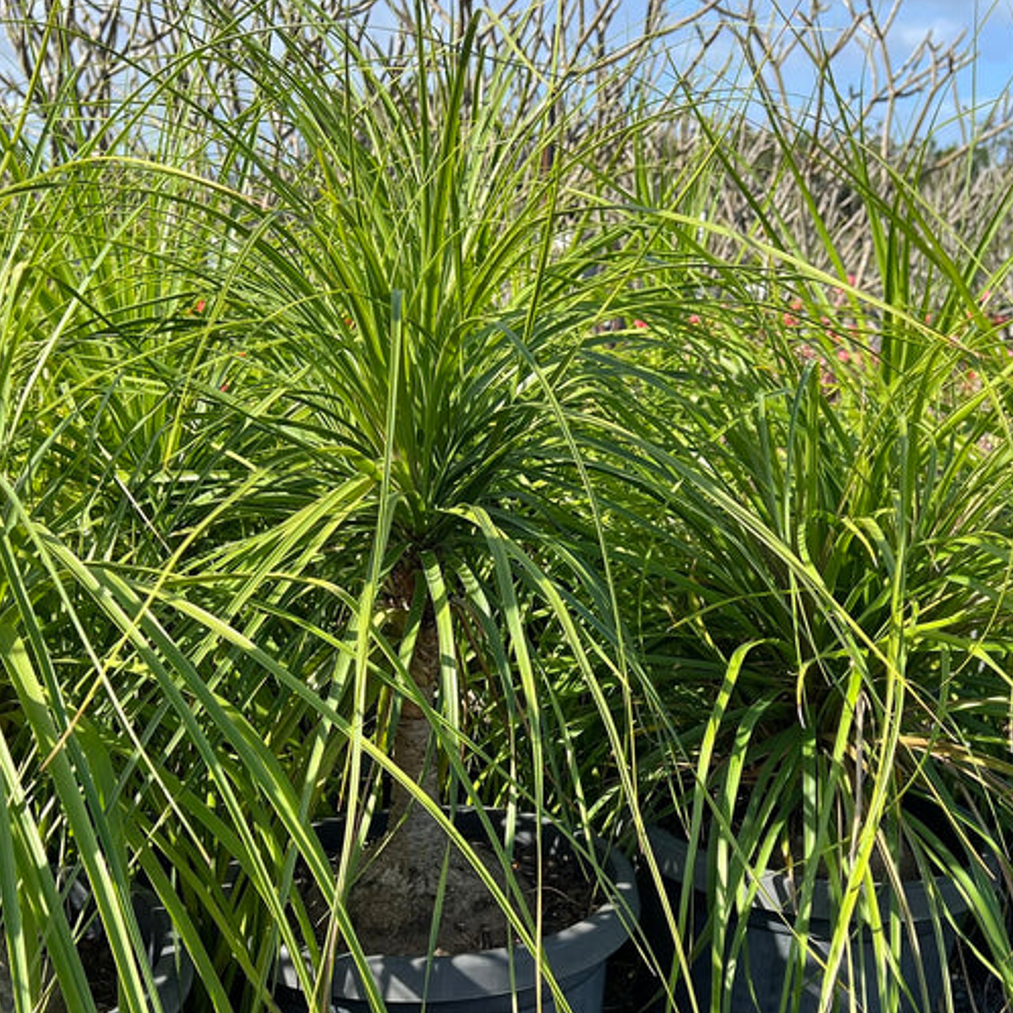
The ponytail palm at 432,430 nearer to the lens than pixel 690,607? yes
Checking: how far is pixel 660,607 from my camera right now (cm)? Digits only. 260.8
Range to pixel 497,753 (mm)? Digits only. 2474
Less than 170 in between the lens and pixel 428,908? yes
